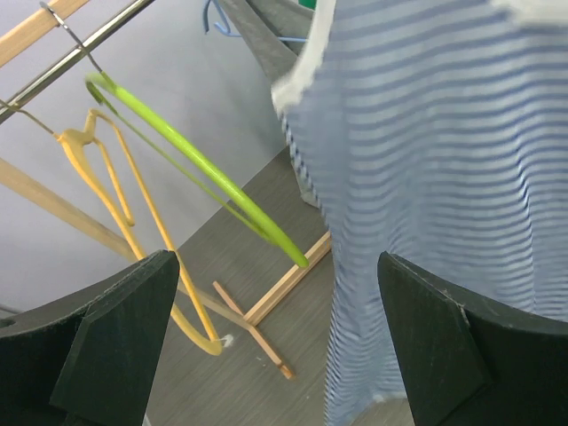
Input: the depth at the spot at (14, 200)? A rough figure will do. Say it as you would aloud.
Output: six hundred three millimetres
Input: is the spot at (180, 53) closer than 500 millimetres to the camera
Output: no
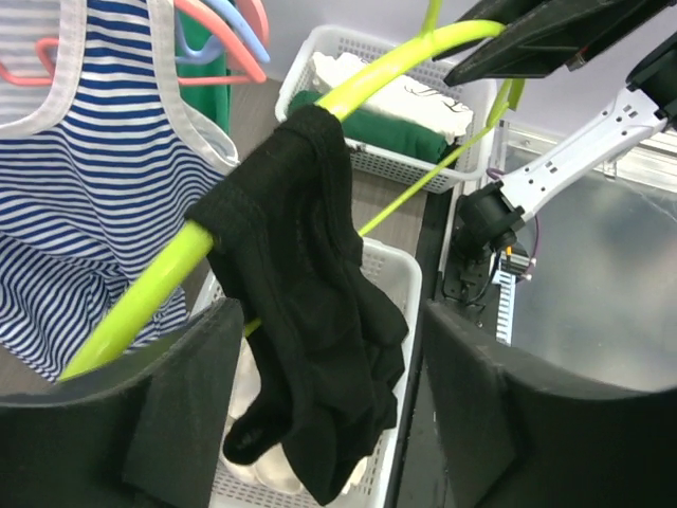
Input: the depth at the spot at (94, 80)? A rough figure will do. Say it as you would aloud.
Output: two hundred thirty-six millimetres
Input: is the spot at (479, 342) closer than 60 millimetres to the camera
Output: no
